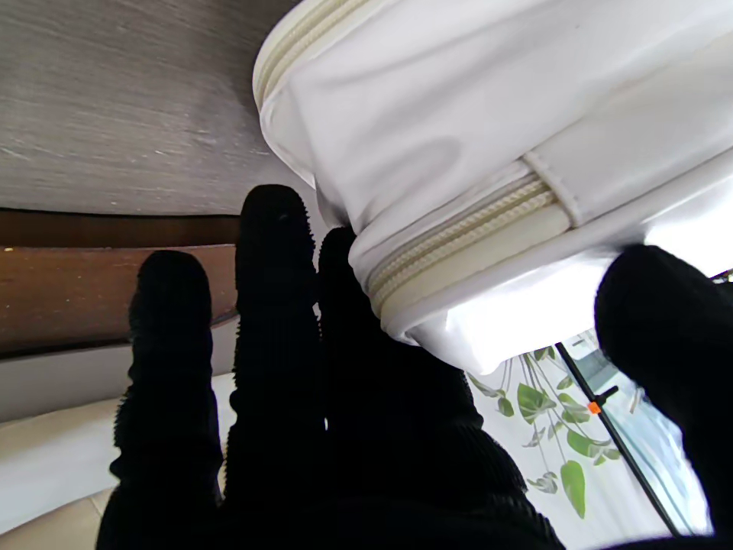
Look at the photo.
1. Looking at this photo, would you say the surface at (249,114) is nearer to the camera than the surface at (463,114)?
no
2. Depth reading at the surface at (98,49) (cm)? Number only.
10.0
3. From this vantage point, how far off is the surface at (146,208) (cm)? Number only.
15.9
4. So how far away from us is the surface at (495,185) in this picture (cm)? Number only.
8.4
